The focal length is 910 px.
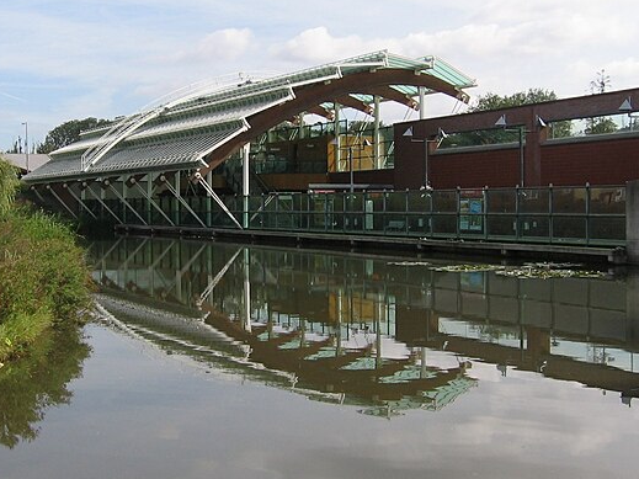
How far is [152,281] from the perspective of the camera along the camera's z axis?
2485 centimetres

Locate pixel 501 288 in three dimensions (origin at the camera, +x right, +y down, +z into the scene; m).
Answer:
(4.07, 1.09, 20.66)

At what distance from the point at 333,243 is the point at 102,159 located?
2314cm

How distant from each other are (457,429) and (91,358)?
595 cm

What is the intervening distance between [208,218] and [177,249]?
8829mm

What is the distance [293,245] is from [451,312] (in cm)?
2306

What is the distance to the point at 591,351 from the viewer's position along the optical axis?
505 inches

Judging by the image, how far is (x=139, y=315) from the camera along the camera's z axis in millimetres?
17708

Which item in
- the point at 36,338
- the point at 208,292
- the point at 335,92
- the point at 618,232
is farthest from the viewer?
the point at 335,92

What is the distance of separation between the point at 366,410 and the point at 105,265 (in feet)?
74.5

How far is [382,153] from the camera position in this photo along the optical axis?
50389mm

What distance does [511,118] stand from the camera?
37769 millimetres

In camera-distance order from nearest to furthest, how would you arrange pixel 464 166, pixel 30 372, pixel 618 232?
pixel 30 372
pixel 618 232
pixel 464 166

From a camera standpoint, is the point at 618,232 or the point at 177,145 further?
the point at 177,145

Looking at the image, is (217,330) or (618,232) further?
(618,232)

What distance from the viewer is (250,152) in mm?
57249

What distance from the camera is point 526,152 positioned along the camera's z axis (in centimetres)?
3727

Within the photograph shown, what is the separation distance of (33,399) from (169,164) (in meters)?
35.8

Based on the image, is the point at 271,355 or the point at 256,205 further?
the point at 256,205

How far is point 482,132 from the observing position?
39.6 m

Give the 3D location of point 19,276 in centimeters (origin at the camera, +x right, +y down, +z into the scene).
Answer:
(-427, 53, 1283)

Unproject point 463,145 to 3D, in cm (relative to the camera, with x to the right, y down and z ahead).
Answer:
(639, -416, 4054)

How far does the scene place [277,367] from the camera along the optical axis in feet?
39.9
